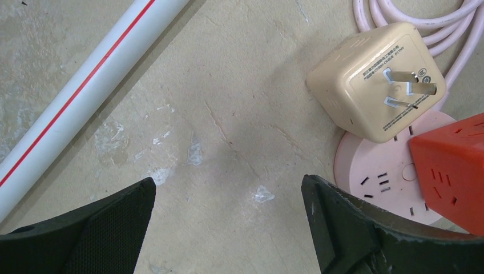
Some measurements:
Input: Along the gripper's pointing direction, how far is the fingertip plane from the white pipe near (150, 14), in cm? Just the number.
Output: 8.8
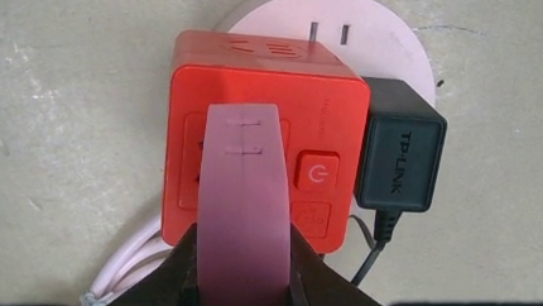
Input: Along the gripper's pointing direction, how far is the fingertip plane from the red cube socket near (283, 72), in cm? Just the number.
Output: 3.7
